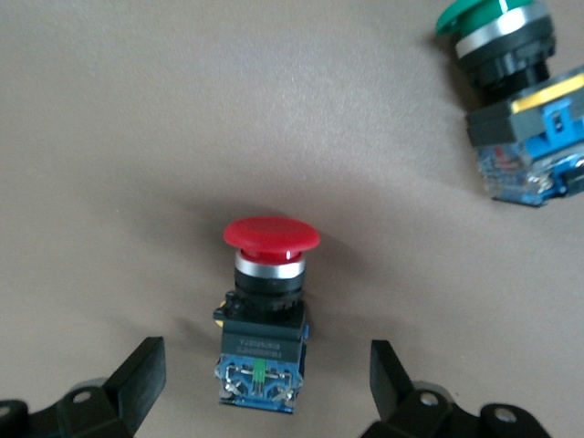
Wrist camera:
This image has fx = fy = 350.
I'd like to know the distance between the surface at (83, 274) and the surface at (434, 128).
about 18.0 cm
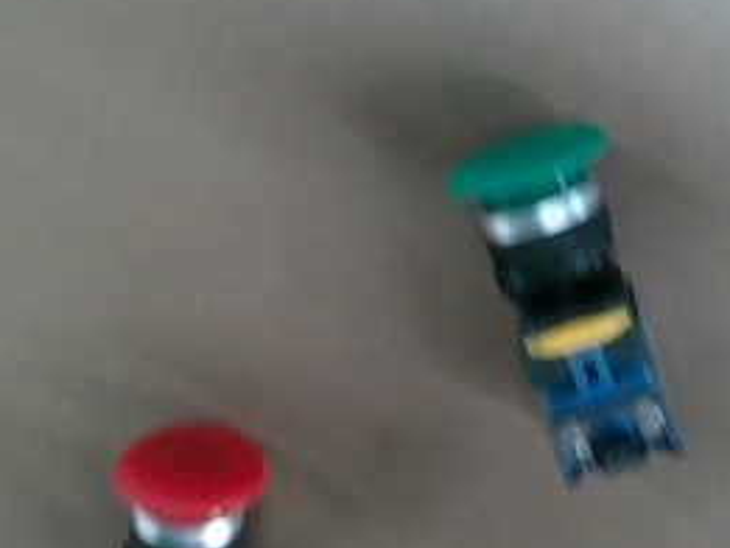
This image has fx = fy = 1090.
I'd like to know the distance between the surface at (686, 171) and the surface at (420, 387).
about 8.9 cm
